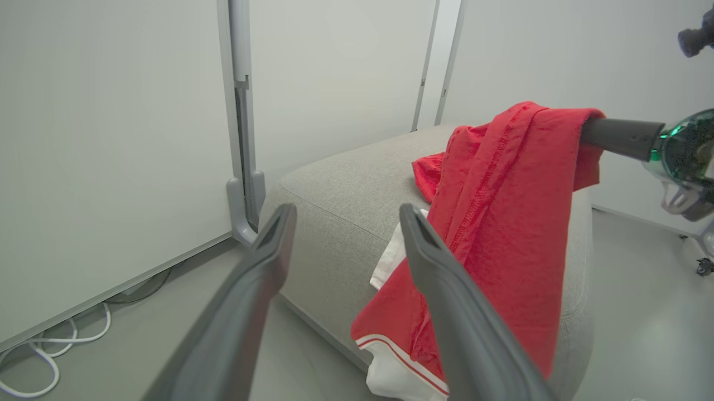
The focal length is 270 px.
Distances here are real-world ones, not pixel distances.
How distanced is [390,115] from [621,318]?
1118mm

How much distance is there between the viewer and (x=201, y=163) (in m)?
0.655

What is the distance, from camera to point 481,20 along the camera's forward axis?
3.960ft

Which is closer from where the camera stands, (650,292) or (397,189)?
(397,189)

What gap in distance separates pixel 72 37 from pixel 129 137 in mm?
180

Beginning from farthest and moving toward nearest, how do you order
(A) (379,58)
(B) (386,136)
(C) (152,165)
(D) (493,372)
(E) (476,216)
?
(B) (386,136)
(A) (379,58)
(C) (152,165)
(E) (476,216)
(D) (493,372)

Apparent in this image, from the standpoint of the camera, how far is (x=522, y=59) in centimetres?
115.4

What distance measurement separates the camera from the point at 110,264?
21.95 inches

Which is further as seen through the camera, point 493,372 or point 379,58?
point 379,58

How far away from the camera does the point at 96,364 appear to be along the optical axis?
502 millimetres

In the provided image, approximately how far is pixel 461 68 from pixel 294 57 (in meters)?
0.918

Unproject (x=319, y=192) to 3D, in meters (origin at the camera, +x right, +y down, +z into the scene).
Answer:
(-0.065, 0.001, 0.482)

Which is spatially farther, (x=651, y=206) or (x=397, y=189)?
(x=651, y=206)

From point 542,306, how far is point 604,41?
1285 millimetres

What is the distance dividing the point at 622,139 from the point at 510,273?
0.398 ft

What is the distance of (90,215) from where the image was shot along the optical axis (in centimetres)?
50.2

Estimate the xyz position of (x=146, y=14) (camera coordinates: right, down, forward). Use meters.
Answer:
(-0.379, -0.323, 0.474)

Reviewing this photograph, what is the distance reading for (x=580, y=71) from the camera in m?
1.050

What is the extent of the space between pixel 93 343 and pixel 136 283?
13.8cm

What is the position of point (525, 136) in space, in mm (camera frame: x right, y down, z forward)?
(128, -42, 204)

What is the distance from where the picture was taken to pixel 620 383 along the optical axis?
0.541 m

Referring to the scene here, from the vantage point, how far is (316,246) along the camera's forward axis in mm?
445

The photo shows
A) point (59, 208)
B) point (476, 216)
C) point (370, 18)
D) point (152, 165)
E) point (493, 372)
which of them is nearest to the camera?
point (493, 372)
